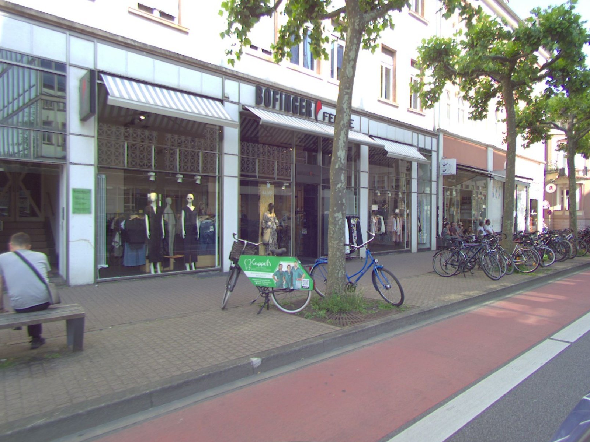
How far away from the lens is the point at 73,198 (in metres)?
7.60

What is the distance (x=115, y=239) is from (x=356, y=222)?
7.34m

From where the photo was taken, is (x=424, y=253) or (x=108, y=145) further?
(x=424, y=253)

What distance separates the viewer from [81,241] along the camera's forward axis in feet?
25.4

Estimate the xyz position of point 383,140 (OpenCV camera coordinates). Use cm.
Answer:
(337, -293, 1385)

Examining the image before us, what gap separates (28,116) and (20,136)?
15.6 inches

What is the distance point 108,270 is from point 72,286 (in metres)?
1.92

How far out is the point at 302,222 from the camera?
529 inches

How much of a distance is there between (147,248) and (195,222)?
1334 mm

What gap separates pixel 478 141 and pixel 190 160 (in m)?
15.9

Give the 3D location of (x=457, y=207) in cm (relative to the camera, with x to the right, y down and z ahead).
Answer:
(1018, -83, 2271)

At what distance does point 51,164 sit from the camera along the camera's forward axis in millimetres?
7715

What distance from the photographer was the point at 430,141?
16.5 metres

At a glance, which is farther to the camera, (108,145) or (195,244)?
(108,145)

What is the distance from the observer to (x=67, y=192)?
751 cm

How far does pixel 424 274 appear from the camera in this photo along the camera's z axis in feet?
32.8

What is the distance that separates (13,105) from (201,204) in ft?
26.6

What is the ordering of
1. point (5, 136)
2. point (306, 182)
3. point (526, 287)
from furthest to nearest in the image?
point (306, 182), point (526, 287), point (5, 136)

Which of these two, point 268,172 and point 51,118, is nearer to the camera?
point 51,118

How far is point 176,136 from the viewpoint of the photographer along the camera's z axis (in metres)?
14.4

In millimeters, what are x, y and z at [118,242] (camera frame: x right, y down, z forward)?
(-4422, 528, 9250)

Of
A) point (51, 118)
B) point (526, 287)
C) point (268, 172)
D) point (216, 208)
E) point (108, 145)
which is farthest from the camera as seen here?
point (268, 172)

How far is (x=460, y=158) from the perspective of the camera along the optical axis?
18830mm
